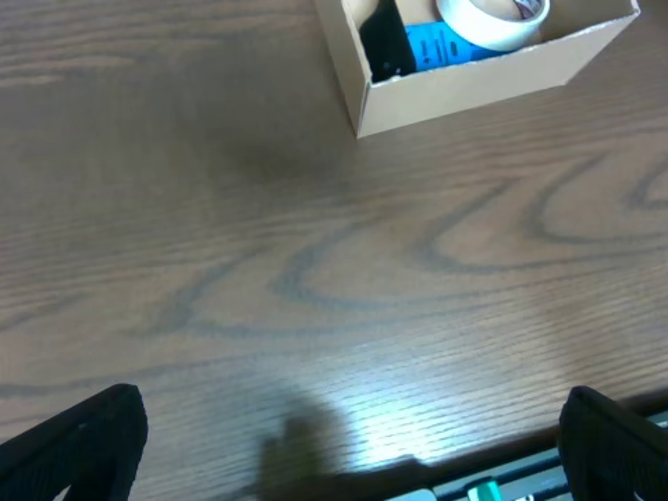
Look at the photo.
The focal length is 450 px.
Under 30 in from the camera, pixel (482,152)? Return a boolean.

True

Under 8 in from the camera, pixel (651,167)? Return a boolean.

False

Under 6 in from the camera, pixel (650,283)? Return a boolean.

False

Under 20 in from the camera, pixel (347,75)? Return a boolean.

True

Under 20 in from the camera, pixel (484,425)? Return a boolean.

True

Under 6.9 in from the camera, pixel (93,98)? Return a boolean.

False

